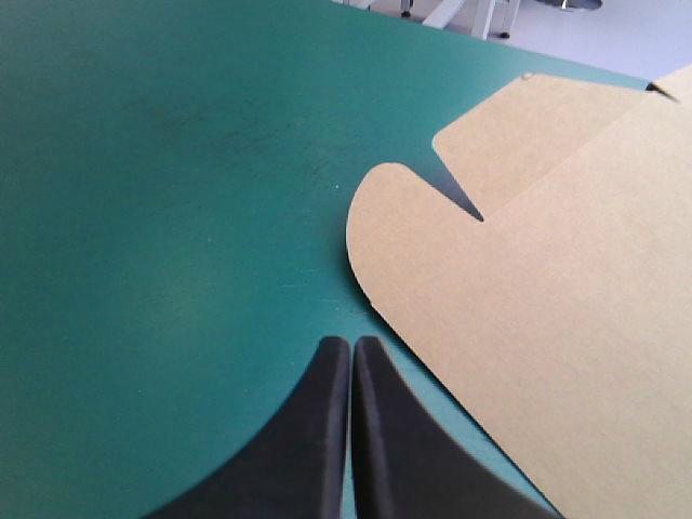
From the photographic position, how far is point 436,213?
38.8 centimetres

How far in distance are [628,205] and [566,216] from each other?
0.04 meters

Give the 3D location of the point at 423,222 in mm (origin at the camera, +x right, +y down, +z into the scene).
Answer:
(57, -9, 387)

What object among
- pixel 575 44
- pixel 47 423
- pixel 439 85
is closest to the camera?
pixel 47 423

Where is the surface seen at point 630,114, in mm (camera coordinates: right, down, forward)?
(214, -90, 402)

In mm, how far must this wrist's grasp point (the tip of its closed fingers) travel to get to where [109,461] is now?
207

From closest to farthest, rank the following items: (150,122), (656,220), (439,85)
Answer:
(656,220), (150,122), (439,85)

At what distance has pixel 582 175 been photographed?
381mm

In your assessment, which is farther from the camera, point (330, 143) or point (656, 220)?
point (330, 143)

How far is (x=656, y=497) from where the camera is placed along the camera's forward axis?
270 millimetres

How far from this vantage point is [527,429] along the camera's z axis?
296mm

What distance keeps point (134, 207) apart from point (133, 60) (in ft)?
0.83

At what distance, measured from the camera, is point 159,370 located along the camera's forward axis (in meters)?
0.31

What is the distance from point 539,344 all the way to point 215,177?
280mm

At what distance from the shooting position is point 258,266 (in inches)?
14.80

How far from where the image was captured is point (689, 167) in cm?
36.9

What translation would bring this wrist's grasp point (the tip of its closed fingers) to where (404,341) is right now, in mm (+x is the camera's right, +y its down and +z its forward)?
(37, 35, 214)

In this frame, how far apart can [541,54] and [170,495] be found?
0.64 metres

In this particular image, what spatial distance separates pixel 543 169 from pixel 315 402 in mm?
347

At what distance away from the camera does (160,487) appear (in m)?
0.26

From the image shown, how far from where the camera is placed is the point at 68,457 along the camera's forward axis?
0.886 ft

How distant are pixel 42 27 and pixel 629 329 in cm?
67.3

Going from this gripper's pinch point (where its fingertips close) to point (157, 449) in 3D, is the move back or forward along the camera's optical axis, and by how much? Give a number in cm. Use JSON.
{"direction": "forward", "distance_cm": 15.4}

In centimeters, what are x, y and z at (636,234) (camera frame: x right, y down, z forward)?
(19.0, 0.0, 35.2)

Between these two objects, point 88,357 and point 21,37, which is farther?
point 21,37

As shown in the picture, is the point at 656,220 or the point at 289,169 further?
the point at 289,169

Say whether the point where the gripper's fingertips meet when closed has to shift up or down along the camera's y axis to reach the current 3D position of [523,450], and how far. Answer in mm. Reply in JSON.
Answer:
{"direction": "down", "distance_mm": 84}
